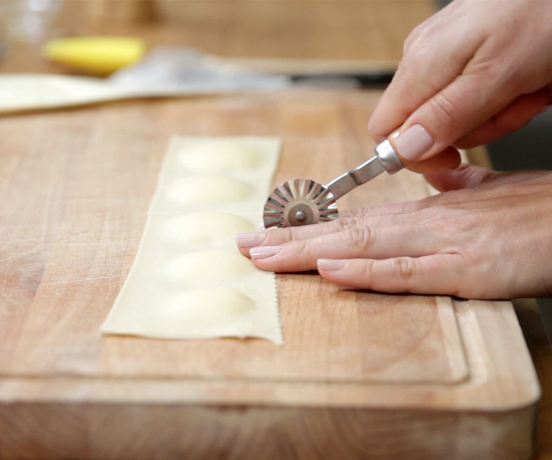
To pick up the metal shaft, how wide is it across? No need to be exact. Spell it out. one centimetre
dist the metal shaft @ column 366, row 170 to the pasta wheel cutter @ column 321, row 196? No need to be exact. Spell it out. three centimetres
